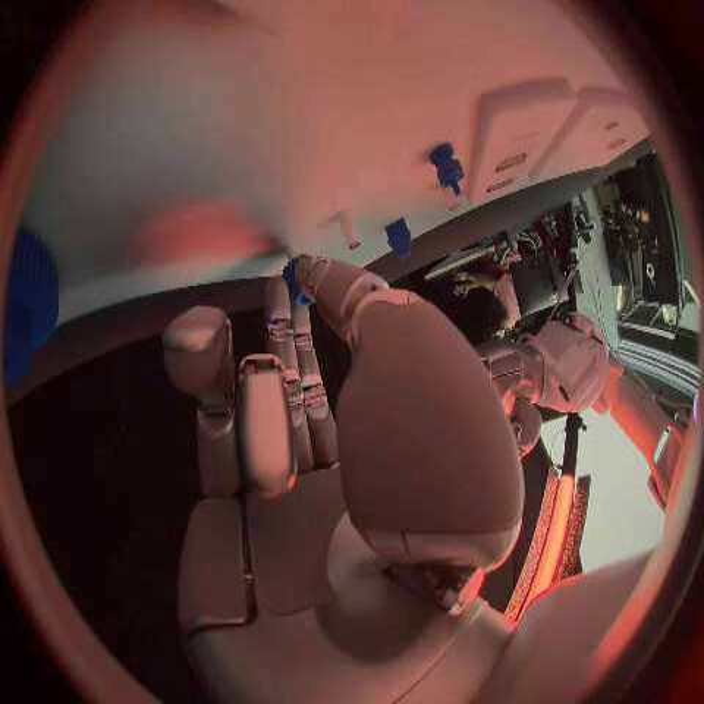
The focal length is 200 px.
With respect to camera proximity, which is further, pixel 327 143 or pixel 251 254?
pixel 251 254

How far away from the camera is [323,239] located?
0.446 ft

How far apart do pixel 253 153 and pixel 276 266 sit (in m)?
0.094

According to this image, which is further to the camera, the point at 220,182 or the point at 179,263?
the point at 179,263

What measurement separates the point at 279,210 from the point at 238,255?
37 millimetres

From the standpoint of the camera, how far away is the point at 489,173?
0.091 m

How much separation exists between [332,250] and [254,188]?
0.335ft

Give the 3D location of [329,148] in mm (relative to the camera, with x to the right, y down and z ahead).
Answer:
(-6, -63, 62)

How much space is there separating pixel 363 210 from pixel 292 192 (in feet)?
0.186

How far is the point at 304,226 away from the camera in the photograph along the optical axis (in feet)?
0.359

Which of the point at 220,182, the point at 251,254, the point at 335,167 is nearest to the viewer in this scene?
the point at 220,182

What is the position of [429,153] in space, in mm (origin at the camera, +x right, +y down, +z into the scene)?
(44, -83, 79)

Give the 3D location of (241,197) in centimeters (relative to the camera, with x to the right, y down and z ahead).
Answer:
(-4.2, -5.0, 6.5)

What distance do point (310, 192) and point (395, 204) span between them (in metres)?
0.072

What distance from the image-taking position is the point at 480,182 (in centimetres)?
10.2

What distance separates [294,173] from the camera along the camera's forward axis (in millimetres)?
67

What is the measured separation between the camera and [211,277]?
0.106m

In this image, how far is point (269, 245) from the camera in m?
0.110

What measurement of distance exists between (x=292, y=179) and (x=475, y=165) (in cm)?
11.0

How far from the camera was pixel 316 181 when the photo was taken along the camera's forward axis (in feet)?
0.251

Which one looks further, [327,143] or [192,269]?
[192,269]

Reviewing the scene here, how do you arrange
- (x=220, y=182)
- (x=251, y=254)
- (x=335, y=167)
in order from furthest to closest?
(x=251, y=254) > (x=335, y=167) > (x=220, y=182)

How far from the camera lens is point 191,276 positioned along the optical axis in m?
0.092
